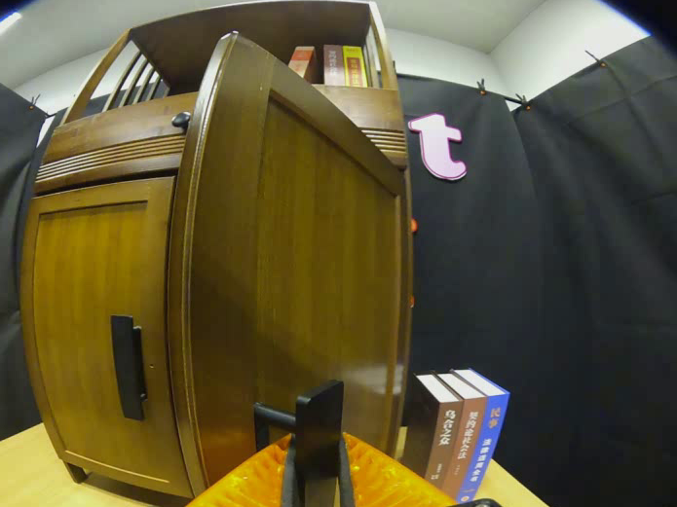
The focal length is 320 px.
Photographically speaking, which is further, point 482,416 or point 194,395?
point 482,416

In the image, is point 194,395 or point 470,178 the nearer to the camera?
point 194,395

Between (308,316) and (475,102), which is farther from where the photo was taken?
(475,102)

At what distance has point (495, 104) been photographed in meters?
0.877

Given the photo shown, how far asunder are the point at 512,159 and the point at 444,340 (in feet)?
2.156

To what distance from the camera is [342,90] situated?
31.0 cm

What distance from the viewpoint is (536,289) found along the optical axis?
2.476 feet

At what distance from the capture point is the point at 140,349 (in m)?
0.248

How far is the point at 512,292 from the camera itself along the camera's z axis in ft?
2.463

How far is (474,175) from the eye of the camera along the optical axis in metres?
0.807

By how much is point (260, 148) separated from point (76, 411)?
1.331 feet

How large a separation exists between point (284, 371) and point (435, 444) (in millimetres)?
288

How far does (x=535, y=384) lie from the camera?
703 millimetres

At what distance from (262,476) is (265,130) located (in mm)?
185

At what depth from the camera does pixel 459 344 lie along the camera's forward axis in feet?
2.360

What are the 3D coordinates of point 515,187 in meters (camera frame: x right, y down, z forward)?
(0.530, -0.239, 0.809)

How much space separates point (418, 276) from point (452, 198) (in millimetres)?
263

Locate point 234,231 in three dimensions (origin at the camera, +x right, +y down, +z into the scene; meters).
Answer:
(-0.047, -0.012, 0.135)

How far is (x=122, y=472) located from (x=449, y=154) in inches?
41.30

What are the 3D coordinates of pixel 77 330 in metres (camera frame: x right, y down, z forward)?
(-0.291, 0.087, 0.248)

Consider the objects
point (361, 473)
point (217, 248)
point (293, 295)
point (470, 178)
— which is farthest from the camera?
point (470, 178)

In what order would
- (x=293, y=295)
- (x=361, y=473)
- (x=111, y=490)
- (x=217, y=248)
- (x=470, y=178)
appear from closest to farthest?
1. (x=361, y=473)
2. (x=217, y=248)
3. (x=293, y=295)
4. (x=111, y=490)
5. (x=470, y=178)

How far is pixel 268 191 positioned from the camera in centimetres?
15.7
